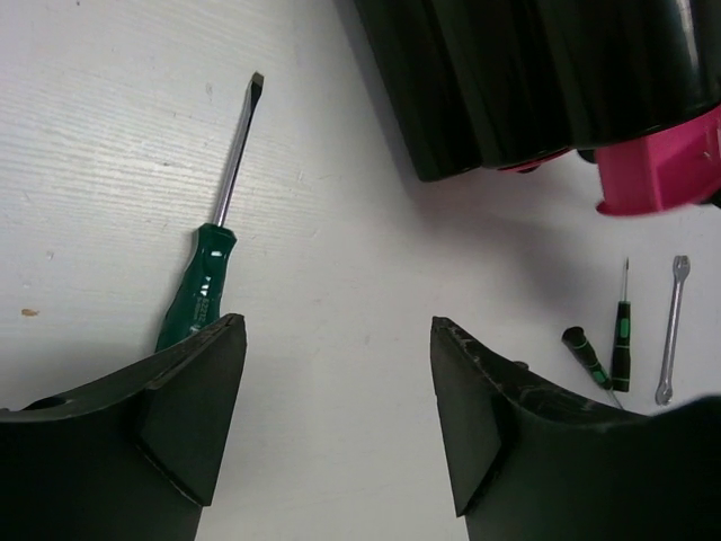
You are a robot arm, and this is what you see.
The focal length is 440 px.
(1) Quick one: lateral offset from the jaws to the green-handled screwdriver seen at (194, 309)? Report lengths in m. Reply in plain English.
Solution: Measured left/right from the fingertips, the green-handled screwdriver seen at (194, 309) sits 0.078 meters to the left.
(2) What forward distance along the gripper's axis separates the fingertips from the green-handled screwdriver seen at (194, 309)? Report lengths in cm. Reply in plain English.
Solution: Measured along the approach axis, the fingertips are short of the green-handled screwdriver seen at (194, 309) by 5.1 centimeters.
